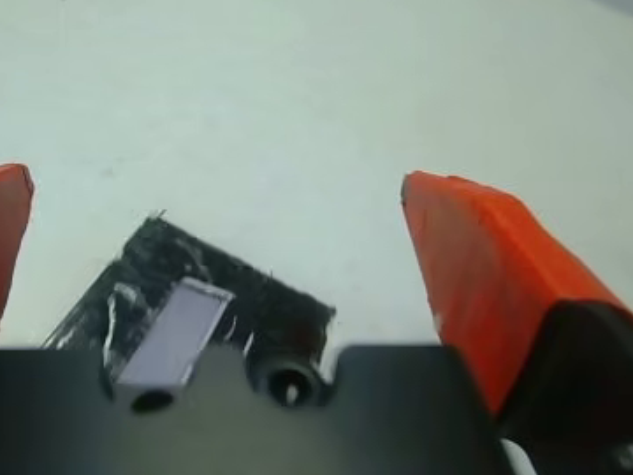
Determine whether pixel (13, 389) is located at a distance greater than 2.9 inches from the camera.
Answer: No
Order pixel (552, 467) and pixel (46, 416) by distance to the camera: which is closest?
Answer: Pixel (46, 416)
Please report the distance between the lens and pixel (392, 445). No need to be exact. Spell it out.
Answer: Two inches
how far is pixel (46, 416) from pixel (510, 396) in real life
No need to be exact. Spell it out.
Answer: Three inches
How far does pixel (510, 396) lie from the point of view of this shot? No need to be exact. Spell it out.
Answer: Four inches
How far are pixel (392, 445) and pixel (552, 467) from each other? No need to be exact. Spell it out.
Answer: Two inches
